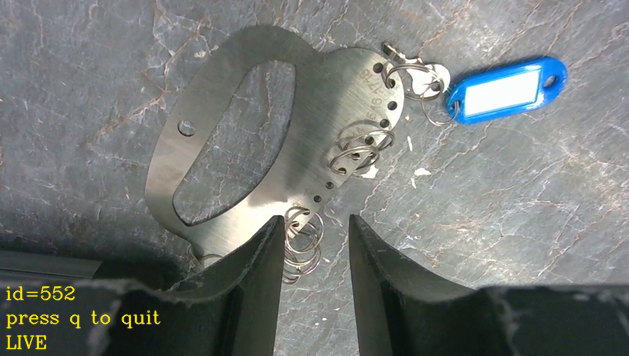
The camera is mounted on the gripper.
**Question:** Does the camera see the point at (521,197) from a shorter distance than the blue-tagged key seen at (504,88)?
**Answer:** No.

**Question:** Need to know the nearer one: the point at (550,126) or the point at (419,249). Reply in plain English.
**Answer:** Comparing how far the point at (550,126) and the point at (419,249) are from the camera, the nearer is the point at (550,126).

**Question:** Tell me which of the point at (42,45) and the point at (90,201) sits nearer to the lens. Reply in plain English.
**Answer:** Of the point at (90,201) and the point at (42,45), the one nearer the lens is the point at (42,45).

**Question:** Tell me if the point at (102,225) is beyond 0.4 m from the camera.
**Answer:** No.

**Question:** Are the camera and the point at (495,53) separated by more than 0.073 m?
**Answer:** Yes.

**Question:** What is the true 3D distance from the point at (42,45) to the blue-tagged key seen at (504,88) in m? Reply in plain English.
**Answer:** In the real scene, the point at (42,45) and the blue-tagged key seen at (504,88) are separated by 0.188 m, point to point.

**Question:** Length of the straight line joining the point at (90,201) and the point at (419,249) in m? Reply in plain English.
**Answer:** The 3D distance between the point at (90,201) and the point at (419,249) comes to 0.181 m.

